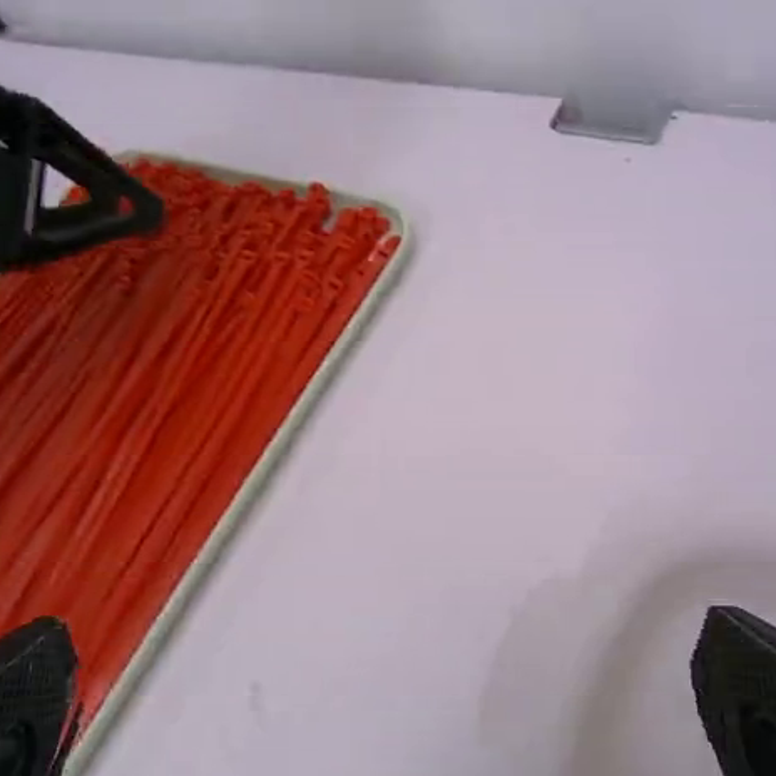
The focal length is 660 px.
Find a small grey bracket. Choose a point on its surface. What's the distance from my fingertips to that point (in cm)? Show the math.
Where the fingertips would meet: pixel (386, 649), depth ≈ 9.5 cm
Small grey bracket: pixel (604, 117), depth ≈ 39.4 cm
Ahead = object depth - fingertip depth = 39.4 - 9.5 = 29.9 cm
Right of the fingertips ≈ 13.4 cm
Down from the fingertips ≈ -21.1 cm
Straight-line distance = sqrt(ahead^2 + right^2 + down^2) = sqrt(29.9^2 + 13.4^2 + (-21.1)^2) = 39.0 cm
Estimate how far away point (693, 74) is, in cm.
37.3
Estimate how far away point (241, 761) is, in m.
0.252
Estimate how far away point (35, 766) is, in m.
0.085
